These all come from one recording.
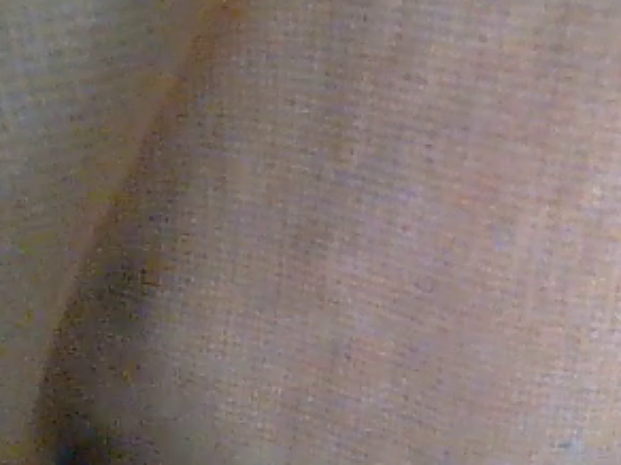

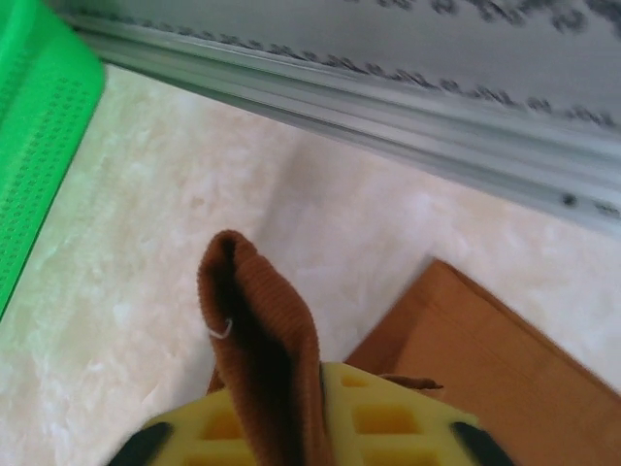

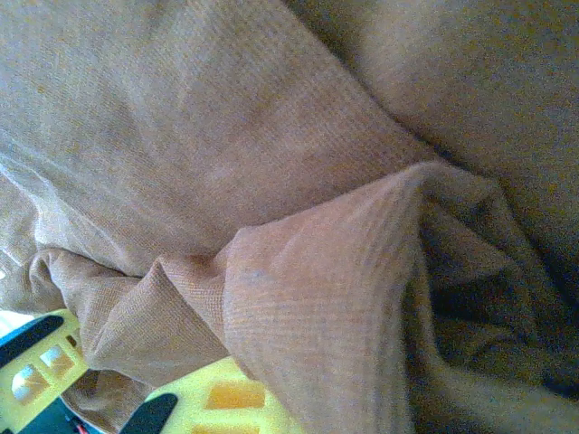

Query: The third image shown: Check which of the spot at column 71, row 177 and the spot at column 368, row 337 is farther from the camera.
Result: the spot at column 71, row 177
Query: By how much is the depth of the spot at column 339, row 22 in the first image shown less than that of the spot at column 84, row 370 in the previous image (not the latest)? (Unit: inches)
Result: 10.0 inches
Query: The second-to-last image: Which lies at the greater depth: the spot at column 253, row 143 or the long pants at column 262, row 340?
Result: the spot at column 253, row 143
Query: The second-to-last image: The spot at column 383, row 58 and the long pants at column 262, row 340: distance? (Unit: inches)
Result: around 10.0 inches
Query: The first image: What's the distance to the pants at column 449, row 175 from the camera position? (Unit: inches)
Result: around 2.4 inches
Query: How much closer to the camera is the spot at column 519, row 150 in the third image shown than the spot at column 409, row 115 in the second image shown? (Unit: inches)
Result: 7.9 inches
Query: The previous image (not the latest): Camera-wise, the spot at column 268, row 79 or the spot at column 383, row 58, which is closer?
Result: the spot at column 383, row 58
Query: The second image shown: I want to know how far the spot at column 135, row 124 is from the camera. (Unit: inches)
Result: around 13.3 inches
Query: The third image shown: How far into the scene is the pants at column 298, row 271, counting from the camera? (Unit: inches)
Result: around 2.4 inches
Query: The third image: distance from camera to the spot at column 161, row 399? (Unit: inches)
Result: around 2.4 inches
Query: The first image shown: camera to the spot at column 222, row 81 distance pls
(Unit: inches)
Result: around 2.4 inches
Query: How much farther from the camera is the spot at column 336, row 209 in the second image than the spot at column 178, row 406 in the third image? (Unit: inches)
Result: 7.5 inches
